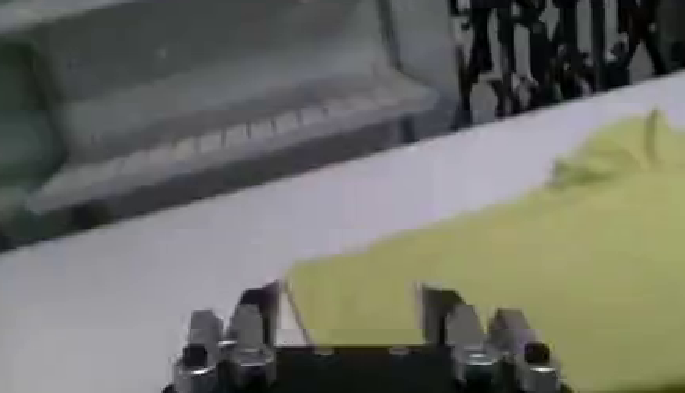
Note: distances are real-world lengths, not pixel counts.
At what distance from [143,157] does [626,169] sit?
963 millimetres

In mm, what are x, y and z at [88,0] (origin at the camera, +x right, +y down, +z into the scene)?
(-478, -368, 931)

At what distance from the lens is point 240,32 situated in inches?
52.48

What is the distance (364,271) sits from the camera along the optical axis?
1.431 feet

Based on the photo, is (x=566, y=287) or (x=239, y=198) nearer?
(x=566, y=287)

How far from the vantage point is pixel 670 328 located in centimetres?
31.9

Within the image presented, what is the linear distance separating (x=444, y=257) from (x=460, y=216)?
0.224 ft

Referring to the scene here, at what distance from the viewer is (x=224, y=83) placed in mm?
1376

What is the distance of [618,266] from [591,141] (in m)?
0.21

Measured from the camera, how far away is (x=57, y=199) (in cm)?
103.8

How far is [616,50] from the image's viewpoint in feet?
4.67

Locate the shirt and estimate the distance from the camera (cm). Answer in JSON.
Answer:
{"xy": [601, 254], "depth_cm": 39.3}

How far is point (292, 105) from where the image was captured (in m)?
1.28

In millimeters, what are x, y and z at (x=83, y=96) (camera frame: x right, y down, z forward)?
(-678, -263, 1310)

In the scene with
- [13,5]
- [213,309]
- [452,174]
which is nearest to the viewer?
[213,309]

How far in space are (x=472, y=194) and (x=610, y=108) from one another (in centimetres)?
26.1

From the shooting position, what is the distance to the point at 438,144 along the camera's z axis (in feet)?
2.15

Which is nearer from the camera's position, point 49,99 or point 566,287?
point 566,287
